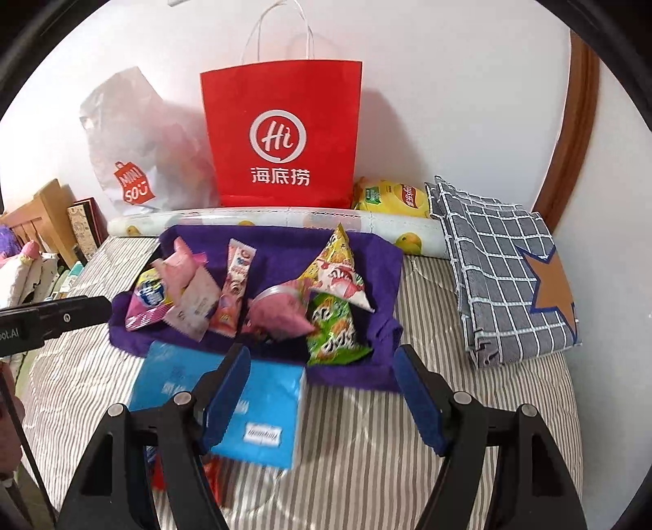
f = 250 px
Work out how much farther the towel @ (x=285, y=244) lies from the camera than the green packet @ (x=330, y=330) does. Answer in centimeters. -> 12.7 centimeters.
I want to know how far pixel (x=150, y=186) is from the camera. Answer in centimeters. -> 33.8 centimeters.
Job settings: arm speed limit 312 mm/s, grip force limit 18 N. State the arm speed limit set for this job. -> 312 mm/s
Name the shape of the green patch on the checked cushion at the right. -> It's a star, but it's brown, not green.
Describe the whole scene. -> Several colourful snack packets lie on a purple cloth on a striped surface, with a blue package in front of them. A red paper bag and a white plastic bag stand behind, and a dark checked cushion-like item is on the right. Black gripper jaws reach in from the bottom of the view.
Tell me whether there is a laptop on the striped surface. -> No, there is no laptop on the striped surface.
